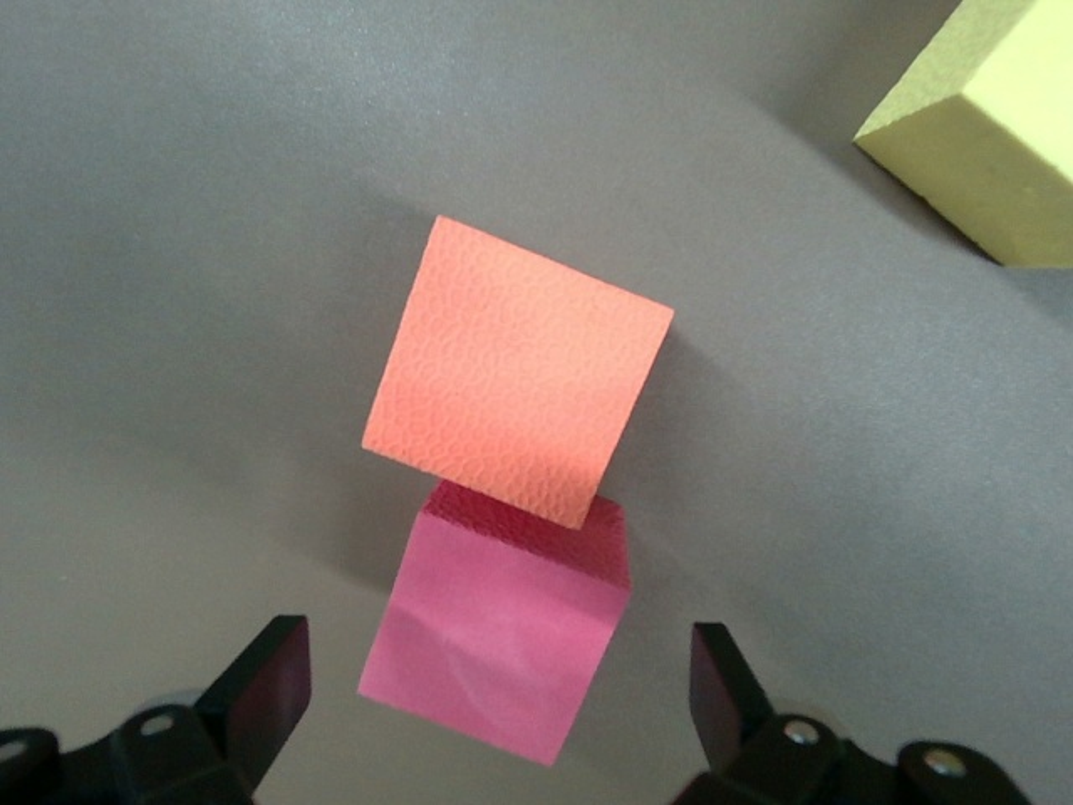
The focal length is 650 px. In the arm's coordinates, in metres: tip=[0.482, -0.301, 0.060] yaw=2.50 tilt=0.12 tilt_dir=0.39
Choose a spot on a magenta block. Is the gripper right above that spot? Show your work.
Magenta block: pixel (508, 599)
Spot straight below the gripper: (505, 635)
Offset right in the image ≈ 0.001 m
Offset up in the image ≈ 0.011 m
Image right, in the arm's axes = (cos(yaw), sin(yaw)) = (cos(2.50), sin(2.50)) = (-0.801, 0.598)
Image up, in the arm's axes = (-sin(yaw), cos(yaw)) = (-0.598, -0.801)
Move = offset right × image right + offset up × image up = 0.001 × (-0.801, 0.598) + 0.011 × (-0.598, -0.801) = (-0.007, -0.008) m
Target = tip + move = (0.482, -0.301) + (-0.007, -0.008) = (0.475, -0.309) m
Distance to move = √((-0.007)² + (-0.008)²) = 0.011 m
Lined up (within 0.02 m)? 0.011 < 0.02, so yes
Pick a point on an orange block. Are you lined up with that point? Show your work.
Orange block: pixel (520, 361)
Spot straight below the gripper: (505, 635)
Offset right in the image ≈ 0.006 m
Offset up in the image ≈ 0.073 m
Image right, in the arm's axes = (cos(yaw), sin(yaw)) = (cos(2.50), sin(2.50)) = (-0.801, 0.598)
Image up, in the arm's axes = (-sin(yaw), cos(yaw)) = (-0.598, -0.801)
Move = offset right × image right + offset up × image up = 0.006 × (-0.801, 0.598) + 0.073 × (-0.598, -0.801) = (-0.048, -0.055) m
Target = tip + move = (0.482, -0.301) + (-0.048, -0.055) = (0.434, -0.356) m
Distance to move = √((-0.048)² + (-0.055)²) = 0.073 m
Lined up (within 0.02 m)? 0.073 ≥ 0.02, so no
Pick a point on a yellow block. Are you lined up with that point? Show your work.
Yellow block: pixel (974, 126)
Spot straight below the gripper: (505, 635)
Offset right in the image ≈ 0.111 m
Offset up in the image ≈ 0.125 m
Image right, in the arm's axes = (cos(yaw), sin(yaw)) = (cos(2.50), sin(2.50)) = (-0.801, 0.598)
Image up, in the arm's axes = (-sin(yaw), cos(yaw)) = (-0.598, -0.801)
Move = offset right × image right + offset up × image up = 0.111 × (-0.801, 0.598) + 0.125 × (-0.598, -0.801) = (-0.164, -0.034) m
Target = tip + move = (0.482, -0.301) + (-0.164, -0.034) = (0.318, -0.335) m
Distance to move = √((-0.164)² + (-0.034)²) = 0.167 m
Lined up (within 0.02 m)? 0.167 ≥ 0.02, so no
